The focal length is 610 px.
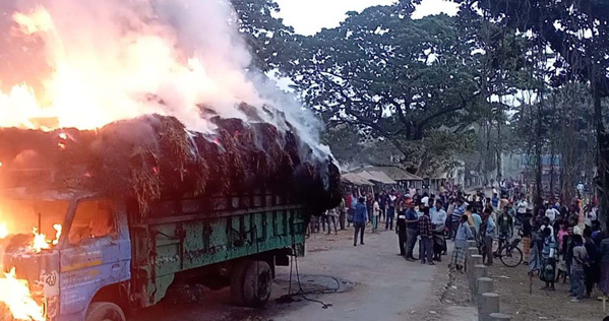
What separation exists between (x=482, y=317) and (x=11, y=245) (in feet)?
19.3

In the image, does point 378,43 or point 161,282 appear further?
point 378,43

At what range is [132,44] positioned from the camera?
1126 cm

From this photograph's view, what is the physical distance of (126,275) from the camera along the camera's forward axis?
304 inches

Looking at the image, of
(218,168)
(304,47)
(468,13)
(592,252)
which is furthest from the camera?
(304,47)

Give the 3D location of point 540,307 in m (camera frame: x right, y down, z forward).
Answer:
(4.71, 2.94, 12.22)

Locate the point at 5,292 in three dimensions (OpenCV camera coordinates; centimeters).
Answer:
(-311, 137, 631)

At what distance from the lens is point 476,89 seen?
34092 mm

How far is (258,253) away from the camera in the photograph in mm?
11300

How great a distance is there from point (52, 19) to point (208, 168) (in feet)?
13.3

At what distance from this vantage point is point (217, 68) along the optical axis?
1311 cm

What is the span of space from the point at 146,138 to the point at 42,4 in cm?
439

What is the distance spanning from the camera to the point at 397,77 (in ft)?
116

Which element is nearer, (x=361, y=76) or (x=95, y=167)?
(x=95, y=167)

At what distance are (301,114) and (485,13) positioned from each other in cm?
611

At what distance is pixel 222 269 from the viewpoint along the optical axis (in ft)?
34.8

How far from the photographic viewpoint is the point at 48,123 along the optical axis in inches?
332

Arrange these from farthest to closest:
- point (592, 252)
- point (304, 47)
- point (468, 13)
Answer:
point (304, 47) → point (468, 13) → point (592, 252)

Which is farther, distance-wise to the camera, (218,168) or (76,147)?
(218,168)

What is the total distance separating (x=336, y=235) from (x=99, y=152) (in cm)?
1757

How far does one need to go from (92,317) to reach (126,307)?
941 mm

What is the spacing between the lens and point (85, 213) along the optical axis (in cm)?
749

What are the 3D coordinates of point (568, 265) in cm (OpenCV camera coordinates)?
(601, 239, 1393)
